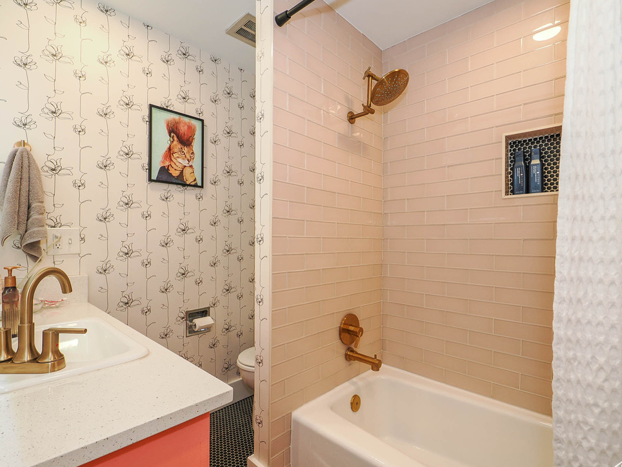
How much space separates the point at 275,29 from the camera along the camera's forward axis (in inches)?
56.5

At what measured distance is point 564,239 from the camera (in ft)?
3.08

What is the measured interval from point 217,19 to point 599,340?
2.36m

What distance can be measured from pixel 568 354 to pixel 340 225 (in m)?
1.10

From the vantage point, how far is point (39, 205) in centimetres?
153

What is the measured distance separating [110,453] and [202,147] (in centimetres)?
199

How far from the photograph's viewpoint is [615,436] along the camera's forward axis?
0.83 m

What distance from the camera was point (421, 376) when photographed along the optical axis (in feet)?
6.10

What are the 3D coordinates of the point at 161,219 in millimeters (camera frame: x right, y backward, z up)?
(-968, -2058, 91)

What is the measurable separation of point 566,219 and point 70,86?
90.3 inches

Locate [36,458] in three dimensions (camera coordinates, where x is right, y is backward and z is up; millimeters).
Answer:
(-446, -511, -366)

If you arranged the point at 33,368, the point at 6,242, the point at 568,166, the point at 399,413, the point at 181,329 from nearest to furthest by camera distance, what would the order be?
the point at 33,368, the point at 568,166, the point at 6,242, the point at 399,413, the point at 181,329

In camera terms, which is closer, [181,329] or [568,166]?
[568,166]

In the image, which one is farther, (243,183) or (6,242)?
(243,183)

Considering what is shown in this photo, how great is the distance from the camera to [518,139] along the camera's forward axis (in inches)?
61.7

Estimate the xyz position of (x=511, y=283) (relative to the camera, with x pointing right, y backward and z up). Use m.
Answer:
(0.99, -1.55, -0.25)

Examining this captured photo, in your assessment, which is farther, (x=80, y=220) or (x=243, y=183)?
(x=243, y=183)

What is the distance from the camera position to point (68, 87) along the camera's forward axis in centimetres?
169

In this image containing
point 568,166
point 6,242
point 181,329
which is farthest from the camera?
point 181,329

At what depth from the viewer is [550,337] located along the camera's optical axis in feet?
4.75

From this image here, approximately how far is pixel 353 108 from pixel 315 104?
33 cm

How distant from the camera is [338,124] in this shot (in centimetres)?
176

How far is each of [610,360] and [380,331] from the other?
1.28 metres
